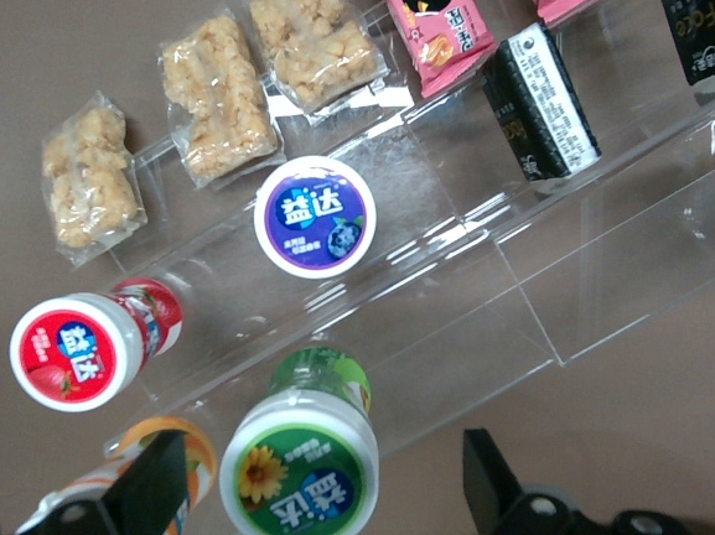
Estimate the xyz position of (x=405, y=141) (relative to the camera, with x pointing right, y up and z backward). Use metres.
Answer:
(0.037, 0.097, -0.369)

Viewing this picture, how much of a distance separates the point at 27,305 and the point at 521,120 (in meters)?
0.40

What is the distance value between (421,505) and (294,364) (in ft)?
0.86

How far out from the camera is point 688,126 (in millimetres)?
231

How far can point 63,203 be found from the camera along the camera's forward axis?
13.06 inches

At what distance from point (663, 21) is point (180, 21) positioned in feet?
1.21

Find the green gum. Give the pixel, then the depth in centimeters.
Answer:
(300, 471), 16.0 centimeters

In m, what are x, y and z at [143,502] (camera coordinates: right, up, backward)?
(-0.050, -0.055, -0.111)

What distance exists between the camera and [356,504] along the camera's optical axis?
161mm

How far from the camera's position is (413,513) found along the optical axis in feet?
1.34

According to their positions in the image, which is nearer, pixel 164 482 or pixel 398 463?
pixel 164 482

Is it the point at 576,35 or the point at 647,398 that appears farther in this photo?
the point at 647,398

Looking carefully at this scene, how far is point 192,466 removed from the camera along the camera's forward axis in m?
0.22

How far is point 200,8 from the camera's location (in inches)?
14.40

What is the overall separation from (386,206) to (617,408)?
258 millimetres

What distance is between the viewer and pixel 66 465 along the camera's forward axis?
16.02 inches

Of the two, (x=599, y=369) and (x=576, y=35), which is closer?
(x=576, y=35)

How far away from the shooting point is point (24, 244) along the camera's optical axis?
387 millimetres

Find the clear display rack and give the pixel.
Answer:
(553,282)
